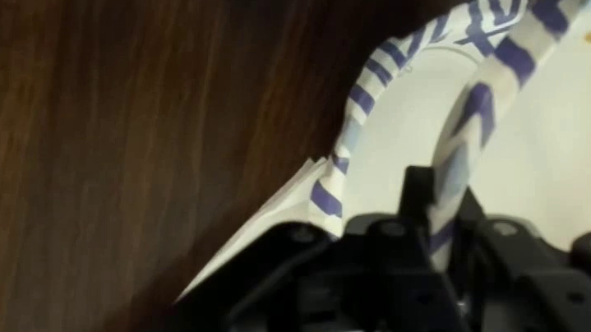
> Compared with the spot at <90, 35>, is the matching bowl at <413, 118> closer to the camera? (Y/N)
N
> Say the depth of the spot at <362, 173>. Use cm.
25.8 cm
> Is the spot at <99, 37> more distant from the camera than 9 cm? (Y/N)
Y
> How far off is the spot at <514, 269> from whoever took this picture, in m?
0.109 m
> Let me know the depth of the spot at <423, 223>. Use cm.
13.5 cm
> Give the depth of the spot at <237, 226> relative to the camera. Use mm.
244 mm
